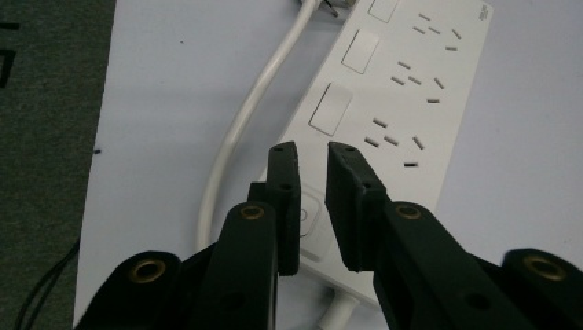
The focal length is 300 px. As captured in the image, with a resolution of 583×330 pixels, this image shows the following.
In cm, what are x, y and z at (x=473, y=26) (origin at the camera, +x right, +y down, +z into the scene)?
(11.7, -8.9, 19.1)

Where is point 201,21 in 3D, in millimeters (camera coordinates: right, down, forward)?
(-57, -90, 186)

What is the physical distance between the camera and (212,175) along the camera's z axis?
0.141 meters

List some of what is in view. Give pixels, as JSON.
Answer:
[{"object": "white cord", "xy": [237, 131]}]

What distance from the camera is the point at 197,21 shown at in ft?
0.609

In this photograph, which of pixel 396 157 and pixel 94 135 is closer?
pixel 396 157

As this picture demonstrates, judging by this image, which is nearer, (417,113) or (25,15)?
(417,113)

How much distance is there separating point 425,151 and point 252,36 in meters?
0.126

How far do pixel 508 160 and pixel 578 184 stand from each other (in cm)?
5.2

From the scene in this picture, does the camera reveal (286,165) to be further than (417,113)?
No

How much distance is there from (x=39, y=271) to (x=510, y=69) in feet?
2.910

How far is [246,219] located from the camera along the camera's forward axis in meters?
0.071

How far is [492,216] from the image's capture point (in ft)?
0.586

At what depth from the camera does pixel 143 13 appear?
0.181m

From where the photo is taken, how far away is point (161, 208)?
149 millimetres

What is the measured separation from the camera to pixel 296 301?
0.145 meters

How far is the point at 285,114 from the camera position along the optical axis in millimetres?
176

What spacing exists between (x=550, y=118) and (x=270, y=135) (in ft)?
0.660
